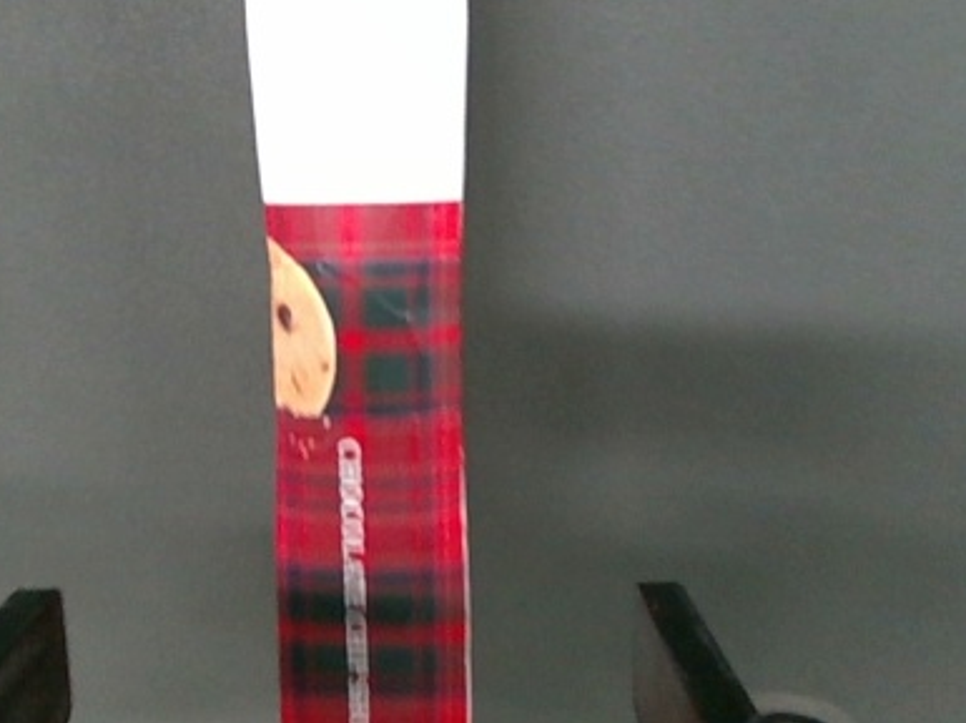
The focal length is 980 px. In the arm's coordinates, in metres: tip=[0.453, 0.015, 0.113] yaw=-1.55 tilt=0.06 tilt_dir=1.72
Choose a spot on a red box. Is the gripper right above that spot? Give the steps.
Red box: at (355, 417)
Where the gripper would land: (357, 527)
Offset right in the picture ≈ -0.001 m
Offset up in the picture ≈ 0.022 m
Picture right, in the arm's axes = (cos(yaw), sin(yaw)) = (cos(-1.55), sin(-1.55)) = (0.021, -1.000)
Picture up, in the arm's axes = (-sin(yaw), cos(yaw)) = (1.000, 0.021)
Move = offset right · picture right + offset up · picture up = -0.001 · (0.021, -1.000) + 0.022 · (1.000, 0.021) = (0.022, 0.001) m
Goal = tip + move = (0.453, 0.015) + (0.022, 0.001) = (0.475, 0.016) m
Length of the move = √(0.022² + 0.001²) = 0.022 m
Lined up (within 0.02 m)? 0.022 ≥ 0.02, so no
